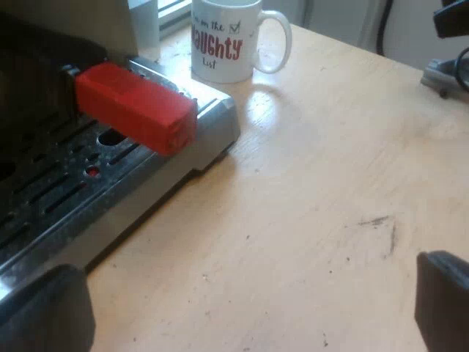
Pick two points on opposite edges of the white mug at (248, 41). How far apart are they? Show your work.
Actual size ≈ 12.0 cm
Opposite edges: (192, 41), (292, 41)
Size in pixels = 292 − 192 = 100 px
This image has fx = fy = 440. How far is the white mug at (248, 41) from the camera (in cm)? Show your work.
Distance = focal length × actual size ÷ size in pixels = 440 × 12.0 ÷ 100 = 52.8 cm
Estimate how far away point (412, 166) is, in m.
0.468
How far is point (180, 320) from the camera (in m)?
0.319
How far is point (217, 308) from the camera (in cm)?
32.7
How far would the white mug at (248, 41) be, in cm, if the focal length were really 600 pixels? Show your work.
Distance = focal length × actual size ÷ size in pixels = 600 × 12.0 ÷ 100 = 72.0 cm
